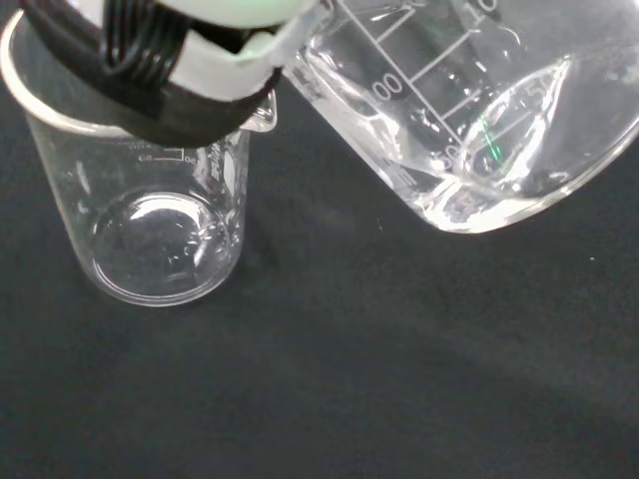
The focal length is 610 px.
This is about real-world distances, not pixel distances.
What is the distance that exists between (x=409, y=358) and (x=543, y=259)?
83 mm

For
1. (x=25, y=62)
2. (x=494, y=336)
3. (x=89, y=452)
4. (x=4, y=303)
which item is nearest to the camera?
(x=25, y=62)

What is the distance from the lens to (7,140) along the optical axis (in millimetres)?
266

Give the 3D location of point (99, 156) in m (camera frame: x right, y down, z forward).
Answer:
(-0.060, -0.023, 0.166)

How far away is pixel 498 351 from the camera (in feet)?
0.80

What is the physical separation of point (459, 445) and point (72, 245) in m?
0.16

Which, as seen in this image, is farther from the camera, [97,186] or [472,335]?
[472,335]

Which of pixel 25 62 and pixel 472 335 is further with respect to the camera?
pixel 472 335

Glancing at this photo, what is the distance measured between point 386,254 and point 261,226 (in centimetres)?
5.5

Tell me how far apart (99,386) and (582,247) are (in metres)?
0.21

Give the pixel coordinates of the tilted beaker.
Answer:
(470, 111)

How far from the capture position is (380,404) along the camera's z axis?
0.22 metres

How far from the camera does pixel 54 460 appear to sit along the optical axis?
19.7cm

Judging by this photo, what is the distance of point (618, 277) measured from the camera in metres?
0.27

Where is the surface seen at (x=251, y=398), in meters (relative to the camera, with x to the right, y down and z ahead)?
(-0.025, 0.056, 0.217)

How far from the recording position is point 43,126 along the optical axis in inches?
6.07

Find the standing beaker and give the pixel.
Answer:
(160, 235)

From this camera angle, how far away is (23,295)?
227 mm

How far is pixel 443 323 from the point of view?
247 millimetres
